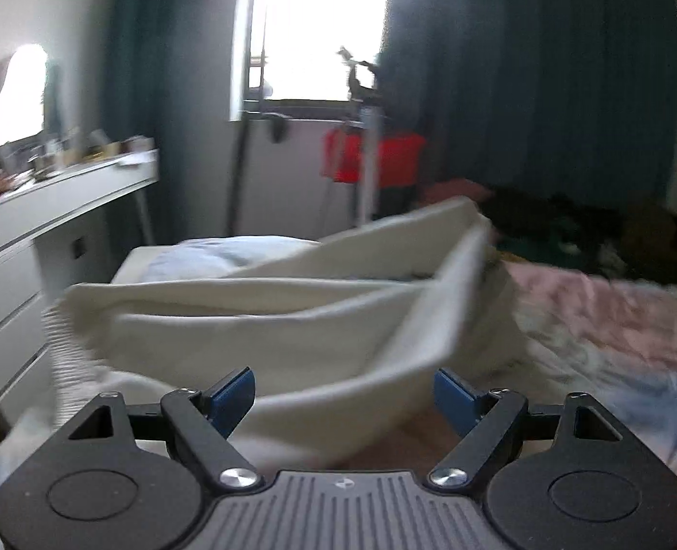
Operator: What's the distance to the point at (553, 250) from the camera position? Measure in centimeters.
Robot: 116.0cm
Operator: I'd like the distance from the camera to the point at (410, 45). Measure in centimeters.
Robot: 130.9cm
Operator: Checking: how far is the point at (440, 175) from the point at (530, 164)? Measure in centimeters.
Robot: 44.5cm
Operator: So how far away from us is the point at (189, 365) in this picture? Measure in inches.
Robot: 13.3in
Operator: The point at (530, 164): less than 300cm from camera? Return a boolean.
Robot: true
